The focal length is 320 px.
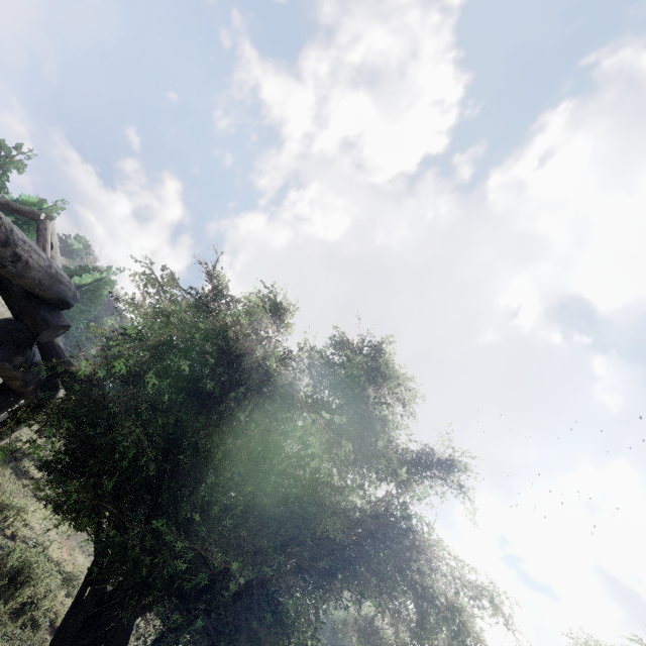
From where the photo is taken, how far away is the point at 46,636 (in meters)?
8.57

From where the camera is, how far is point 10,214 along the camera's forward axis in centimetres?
1984

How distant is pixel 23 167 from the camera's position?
86.1 feet

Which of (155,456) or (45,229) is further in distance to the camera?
(45,229)

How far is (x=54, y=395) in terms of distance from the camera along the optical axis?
686cm

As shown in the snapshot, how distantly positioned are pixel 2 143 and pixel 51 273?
32686 millimetres

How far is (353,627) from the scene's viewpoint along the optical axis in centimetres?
1970

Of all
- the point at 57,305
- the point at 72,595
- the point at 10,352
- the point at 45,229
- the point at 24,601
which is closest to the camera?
the point at 10,352

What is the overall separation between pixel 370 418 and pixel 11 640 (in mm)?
10215

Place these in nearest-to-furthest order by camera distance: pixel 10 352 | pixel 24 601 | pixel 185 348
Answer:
pixel 185 348, pixel 10 352, pixel 24 601

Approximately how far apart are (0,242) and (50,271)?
3.57 ft

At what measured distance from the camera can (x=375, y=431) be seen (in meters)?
5.24

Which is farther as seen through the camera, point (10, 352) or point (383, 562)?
point (10, 352)

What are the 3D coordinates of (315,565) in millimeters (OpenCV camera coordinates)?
(-82, 2623, 3490)

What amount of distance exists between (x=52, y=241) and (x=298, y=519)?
1681 cm

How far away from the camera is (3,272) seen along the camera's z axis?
3254 millimetres

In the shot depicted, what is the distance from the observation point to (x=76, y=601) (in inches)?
186

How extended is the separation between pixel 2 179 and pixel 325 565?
3632 centimetres

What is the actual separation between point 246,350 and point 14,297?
3516 mm

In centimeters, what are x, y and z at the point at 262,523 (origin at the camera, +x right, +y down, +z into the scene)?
(-66, 221, 356)

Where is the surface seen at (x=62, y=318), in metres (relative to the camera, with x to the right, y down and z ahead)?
(-3.75, -0.07, 4.64)

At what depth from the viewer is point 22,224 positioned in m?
20.2

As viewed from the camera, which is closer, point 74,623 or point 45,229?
point 74,623
